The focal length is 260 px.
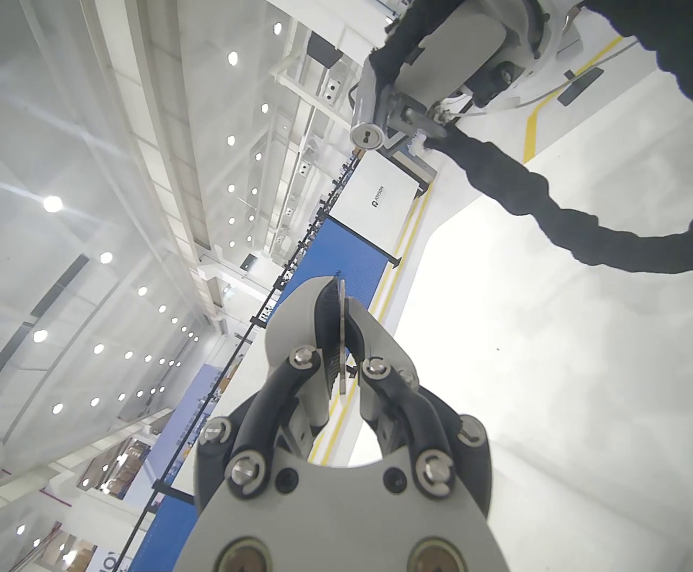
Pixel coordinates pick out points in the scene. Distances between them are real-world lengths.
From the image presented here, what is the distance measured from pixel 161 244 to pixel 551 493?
6.768 m

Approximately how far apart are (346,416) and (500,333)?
2.312m

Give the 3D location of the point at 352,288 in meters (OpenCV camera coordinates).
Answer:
(0.118, -0.105, 3.109)

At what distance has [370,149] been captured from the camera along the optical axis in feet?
0.445

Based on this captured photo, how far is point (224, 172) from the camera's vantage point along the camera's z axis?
535.3cm

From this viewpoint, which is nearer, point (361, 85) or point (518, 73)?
point (361, 85)

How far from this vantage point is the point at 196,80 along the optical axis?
3741mm

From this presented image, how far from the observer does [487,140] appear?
2783 mm

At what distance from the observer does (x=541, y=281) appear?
0.339 m

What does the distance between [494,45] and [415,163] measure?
4.087 metres

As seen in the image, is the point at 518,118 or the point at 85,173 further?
the point at 85,173

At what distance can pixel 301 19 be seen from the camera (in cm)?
355.4

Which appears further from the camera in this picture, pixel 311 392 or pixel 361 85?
pixel 361 85

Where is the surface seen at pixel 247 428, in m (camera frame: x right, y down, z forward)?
(-0.026, 0.036, 0.069)

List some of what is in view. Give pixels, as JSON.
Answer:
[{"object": "key", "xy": [342, 347]}]

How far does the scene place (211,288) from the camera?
23.006ft

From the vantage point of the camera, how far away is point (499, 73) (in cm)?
14.2

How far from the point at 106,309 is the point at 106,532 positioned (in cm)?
418.7
